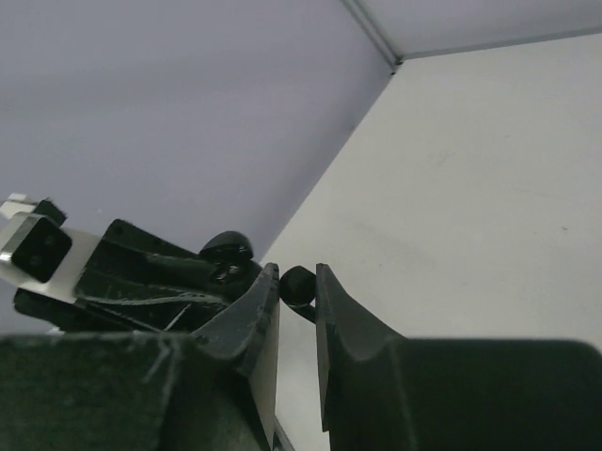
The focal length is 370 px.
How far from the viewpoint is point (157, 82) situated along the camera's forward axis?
67.0 cm

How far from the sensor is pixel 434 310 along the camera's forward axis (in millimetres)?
452

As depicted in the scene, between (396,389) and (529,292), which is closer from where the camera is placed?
(396,389)

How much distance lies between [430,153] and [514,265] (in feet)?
0.830

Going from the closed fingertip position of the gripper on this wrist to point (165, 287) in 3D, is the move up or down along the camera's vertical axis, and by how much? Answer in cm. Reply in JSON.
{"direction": "down", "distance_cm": 2.7}

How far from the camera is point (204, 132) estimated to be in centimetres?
73.8

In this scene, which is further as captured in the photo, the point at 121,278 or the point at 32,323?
the point at 32,323

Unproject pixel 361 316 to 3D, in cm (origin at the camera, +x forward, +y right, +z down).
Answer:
(9.2, 1.5, 2.2)

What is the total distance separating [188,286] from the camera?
279mm

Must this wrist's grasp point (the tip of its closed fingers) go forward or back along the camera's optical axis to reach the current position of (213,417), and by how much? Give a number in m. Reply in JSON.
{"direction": "back", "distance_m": 0.103}

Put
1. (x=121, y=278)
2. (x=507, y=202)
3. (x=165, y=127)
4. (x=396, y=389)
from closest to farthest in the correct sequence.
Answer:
(x=396, y=389) < (x=121, y=278) < (x=507, y=202) < (x=165, y=127)

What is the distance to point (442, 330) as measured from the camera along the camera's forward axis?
43.1 cm

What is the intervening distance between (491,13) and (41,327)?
1009 millimetres

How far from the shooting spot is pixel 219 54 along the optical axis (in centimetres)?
70.4

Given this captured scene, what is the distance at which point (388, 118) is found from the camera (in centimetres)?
73.8

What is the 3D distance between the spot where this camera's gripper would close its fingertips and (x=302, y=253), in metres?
0.552

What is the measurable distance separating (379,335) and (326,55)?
83.4cm

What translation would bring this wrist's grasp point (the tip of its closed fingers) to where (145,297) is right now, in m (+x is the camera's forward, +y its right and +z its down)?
(0.123, -0.116, 0.034)

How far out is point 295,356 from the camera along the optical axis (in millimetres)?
572

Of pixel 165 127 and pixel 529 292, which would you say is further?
pixel 165 127

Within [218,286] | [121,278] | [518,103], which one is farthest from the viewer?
[518,103]

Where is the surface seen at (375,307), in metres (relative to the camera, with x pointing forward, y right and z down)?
(0.515, 0.103, 0.112)

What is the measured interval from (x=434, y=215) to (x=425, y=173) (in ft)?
0.292

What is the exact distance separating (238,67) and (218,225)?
331 millimetres

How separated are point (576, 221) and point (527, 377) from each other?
0.454 m

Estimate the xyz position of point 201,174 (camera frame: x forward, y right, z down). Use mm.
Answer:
(760, -209, -112)

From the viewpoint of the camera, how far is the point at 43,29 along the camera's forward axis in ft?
1.882
